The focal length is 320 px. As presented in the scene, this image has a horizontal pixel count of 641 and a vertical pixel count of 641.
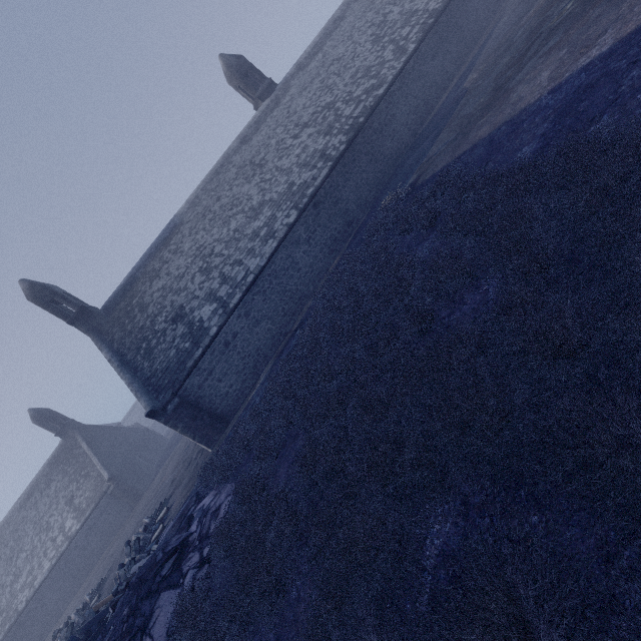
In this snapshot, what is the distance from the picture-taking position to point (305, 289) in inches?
640

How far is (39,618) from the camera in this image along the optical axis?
1024 inches

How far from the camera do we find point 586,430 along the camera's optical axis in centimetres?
239

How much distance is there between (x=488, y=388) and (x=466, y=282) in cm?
215

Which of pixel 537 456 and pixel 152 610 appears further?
pixel 152 610

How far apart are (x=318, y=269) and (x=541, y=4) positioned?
13.2 meters

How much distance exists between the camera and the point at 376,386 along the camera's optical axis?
191 inches

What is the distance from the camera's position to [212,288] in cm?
1612

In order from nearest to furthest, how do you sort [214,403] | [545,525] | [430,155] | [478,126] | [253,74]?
[545,525], [478,126], [430,155], [214,403], [253,74]

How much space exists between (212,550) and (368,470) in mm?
4789

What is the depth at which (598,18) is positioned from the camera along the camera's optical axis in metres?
7.00

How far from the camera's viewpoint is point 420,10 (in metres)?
19.5

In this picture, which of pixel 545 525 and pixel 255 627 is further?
pixel 255 627

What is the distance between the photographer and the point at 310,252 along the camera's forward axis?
1636cm

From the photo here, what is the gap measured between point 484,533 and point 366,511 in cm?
139

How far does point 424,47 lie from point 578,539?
24137 millimetres

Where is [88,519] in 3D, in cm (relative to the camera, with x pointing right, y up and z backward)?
(-1961, -1682, -2711)

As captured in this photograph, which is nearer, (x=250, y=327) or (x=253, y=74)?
(x=250, y=327)

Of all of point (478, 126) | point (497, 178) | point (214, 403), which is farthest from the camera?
point (214, 403)

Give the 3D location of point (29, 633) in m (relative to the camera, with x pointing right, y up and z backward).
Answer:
(-23.43, -25.21, -25.81)

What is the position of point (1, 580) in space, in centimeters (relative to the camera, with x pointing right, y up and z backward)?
(-2740, -2233, -2753)

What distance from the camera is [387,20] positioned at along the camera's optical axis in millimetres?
20578

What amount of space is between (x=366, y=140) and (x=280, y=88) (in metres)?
9.75
